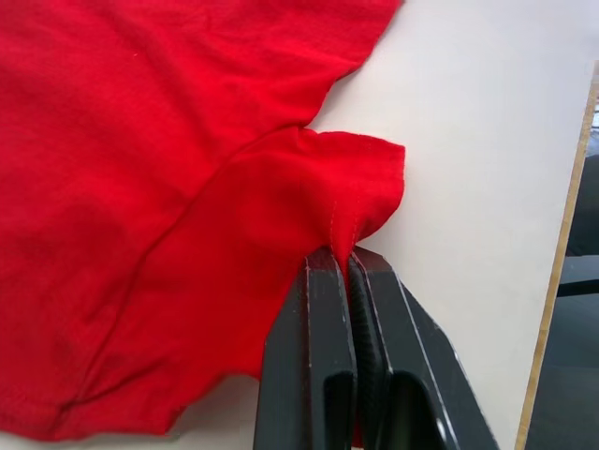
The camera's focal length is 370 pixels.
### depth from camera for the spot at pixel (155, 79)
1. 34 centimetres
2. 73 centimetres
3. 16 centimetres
3

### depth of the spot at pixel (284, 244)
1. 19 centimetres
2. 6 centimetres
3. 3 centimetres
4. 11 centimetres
4

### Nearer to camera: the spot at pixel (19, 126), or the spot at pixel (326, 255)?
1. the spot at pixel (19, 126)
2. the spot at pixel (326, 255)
2

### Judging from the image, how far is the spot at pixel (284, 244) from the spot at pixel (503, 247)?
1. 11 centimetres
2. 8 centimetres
2

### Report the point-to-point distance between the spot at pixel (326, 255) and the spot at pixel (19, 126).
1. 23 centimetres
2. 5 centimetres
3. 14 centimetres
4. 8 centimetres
3

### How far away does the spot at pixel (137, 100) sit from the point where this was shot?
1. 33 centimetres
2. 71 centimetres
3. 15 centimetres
3

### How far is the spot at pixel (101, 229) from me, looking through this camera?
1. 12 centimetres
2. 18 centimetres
1

